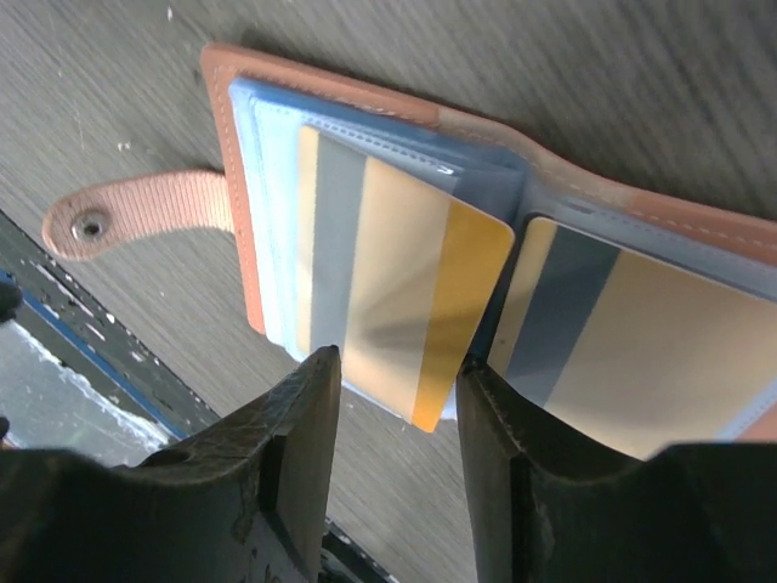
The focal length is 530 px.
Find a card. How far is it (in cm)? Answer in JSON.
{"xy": [642, 349], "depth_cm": 11.6}
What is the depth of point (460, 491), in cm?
21.6
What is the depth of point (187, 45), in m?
0.130
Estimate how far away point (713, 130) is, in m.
0.091
